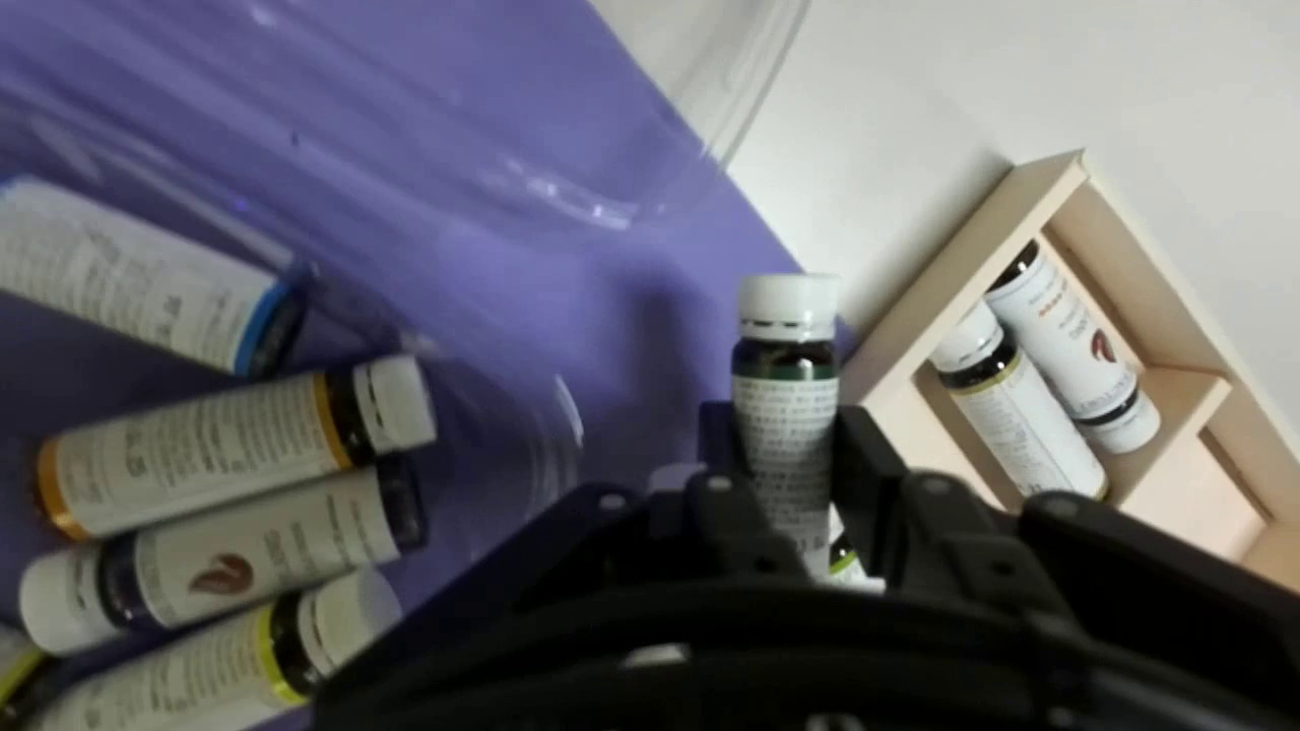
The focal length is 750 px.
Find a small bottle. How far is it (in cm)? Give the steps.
Position in the image: (990, 379)
Endpoints: (984, 440), (1050, 393)
Apparent size = sqrt((1050 - 984)^2 + (440 - 393)^2) = 81 px
Physical size: about 2.3 cm
Distance = focal length * physical size / apparent size = 750 * 2.3 / 81 = 21.3 cm
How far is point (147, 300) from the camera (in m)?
0.150
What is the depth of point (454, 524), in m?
0.195
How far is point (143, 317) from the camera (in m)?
0.152
